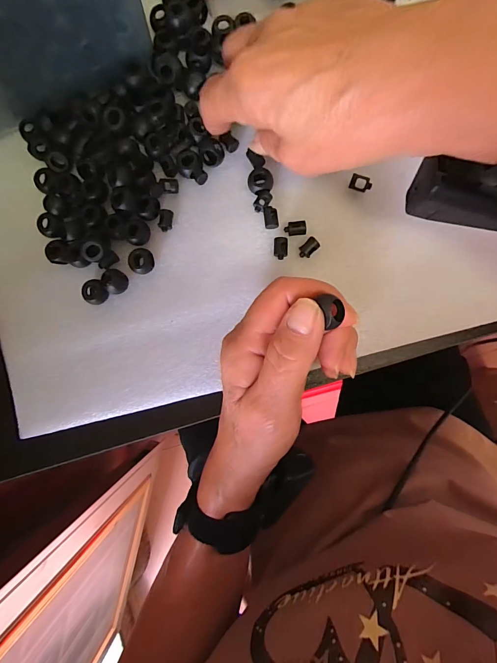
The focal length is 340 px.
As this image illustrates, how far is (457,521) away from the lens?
0.253 metres

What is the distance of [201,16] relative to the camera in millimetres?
242

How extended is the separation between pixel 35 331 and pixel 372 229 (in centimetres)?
24.8

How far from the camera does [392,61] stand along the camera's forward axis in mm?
125

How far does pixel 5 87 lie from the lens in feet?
0.724

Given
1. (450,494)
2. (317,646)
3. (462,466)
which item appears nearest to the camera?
(317,646)

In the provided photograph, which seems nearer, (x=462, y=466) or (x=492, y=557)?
(x=492, y=557)

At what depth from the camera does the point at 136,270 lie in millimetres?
237

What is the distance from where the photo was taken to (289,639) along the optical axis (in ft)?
0.654

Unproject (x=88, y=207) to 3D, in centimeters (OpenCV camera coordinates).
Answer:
(-11.1, -8.6, 23.5)

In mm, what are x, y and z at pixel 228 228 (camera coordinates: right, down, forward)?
(-14, -73, 241)

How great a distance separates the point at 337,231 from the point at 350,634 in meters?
0.246

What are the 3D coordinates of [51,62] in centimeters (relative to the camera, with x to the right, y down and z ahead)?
(-12.3, -16.8, 21.1)

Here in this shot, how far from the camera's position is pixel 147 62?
0.753 ft

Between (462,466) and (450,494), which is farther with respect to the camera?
(462,466)

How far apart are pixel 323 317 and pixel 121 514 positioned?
2.325ft

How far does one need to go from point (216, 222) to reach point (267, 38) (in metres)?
0.110

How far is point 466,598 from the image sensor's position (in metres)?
0.181

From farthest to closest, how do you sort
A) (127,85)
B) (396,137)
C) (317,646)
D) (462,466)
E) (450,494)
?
(462,466), (450,494), (127,85), (317,646), (396,137)

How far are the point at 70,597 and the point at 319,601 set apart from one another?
0.536m

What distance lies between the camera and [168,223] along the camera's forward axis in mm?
241

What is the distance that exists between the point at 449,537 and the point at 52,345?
30.7 centimetres
